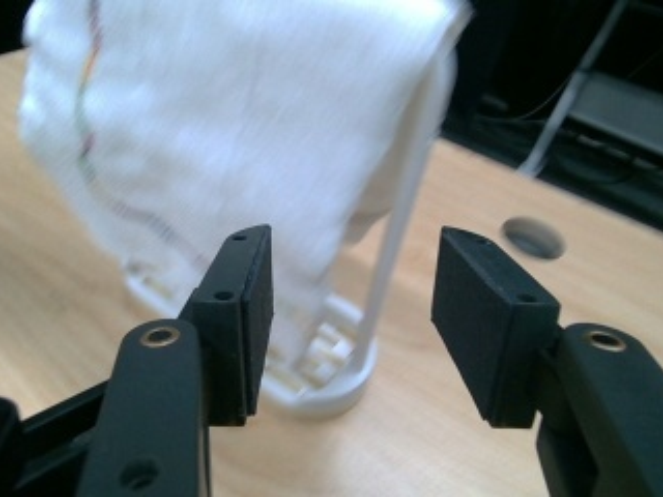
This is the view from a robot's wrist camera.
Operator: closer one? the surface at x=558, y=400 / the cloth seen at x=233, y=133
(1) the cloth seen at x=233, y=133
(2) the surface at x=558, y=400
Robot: (2) the surface at x=558, y=400
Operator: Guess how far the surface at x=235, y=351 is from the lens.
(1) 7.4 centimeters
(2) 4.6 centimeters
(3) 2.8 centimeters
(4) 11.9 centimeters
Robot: (1) 7.4 centimeters
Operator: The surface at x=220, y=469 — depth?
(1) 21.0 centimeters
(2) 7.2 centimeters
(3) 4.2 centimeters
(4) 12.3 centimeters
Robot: (1) 21.0 centimeters
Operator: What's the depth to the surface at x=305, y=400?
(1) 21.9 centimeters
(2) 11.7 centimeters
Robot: (1) 21.9 centimeters
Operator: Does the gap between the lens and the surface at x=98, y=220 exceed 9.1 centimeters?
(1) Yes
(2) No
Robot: (1) Yes
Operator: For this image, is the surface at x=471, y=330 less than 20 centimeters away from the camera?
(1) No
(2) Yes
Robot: (2) Yes
